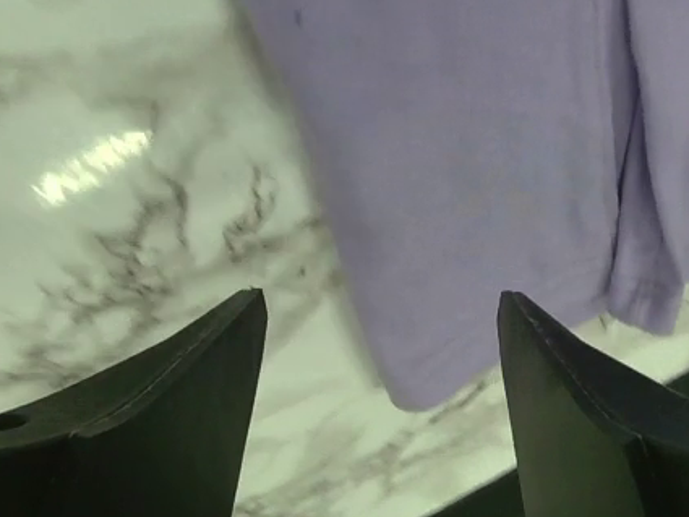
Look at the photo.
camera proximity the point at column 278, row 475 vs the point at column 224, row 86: The point at column 224, row 86.
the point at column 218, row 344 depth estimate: 12 centimeters.
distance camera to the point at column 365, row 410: 27 centimeters.
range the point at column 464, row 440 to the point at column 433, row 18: 20 centimeters.
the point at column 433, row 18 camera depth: 18 centimeters.
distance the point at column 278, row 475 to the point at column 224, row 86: 18 centimeters.
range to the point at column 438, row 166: 21 centimeters.
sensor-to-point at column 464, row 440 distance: 30 centimeters.
